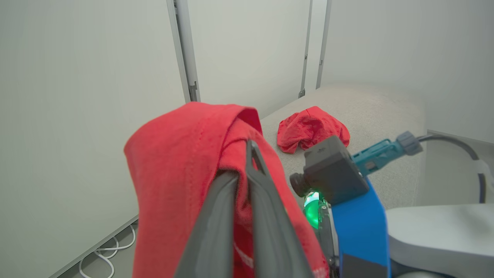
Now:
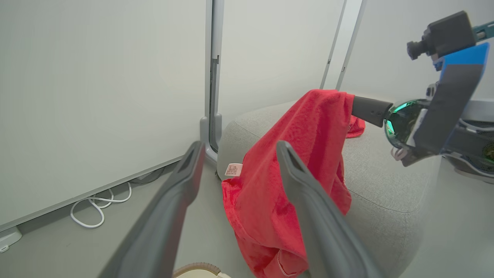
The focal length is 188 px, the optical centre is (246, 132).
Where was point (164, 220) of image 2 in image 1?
on the gripper
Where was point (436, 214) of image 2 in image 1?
[432, 194]
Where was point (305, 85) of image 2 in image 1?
[286, 85]
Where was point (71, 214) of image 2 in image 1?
[81, 270]
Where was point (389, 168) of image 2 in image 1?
[380, 180]
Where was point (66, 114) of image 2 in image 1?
[53, 181]
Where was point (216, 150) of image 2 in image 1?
hidden
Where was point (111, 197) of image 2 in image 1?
[116, 244]
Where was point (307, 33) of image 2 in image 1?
[279, 35]
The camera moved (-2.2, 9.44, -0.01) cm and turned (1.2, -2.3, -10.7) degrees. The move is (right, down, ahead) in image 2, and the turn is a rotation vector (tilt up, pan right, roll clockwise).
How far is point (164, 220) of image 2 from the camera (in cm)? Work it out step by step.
In image 1: it moves with the camera, so can't triangulate
Depth by eye ≈ 6.3 cm
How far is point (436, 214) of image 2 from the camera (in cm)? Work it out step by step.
In image 1: (432, 194)
Lens distortion: too large to triangulate
Depth by eye ≈ 75.8 cm
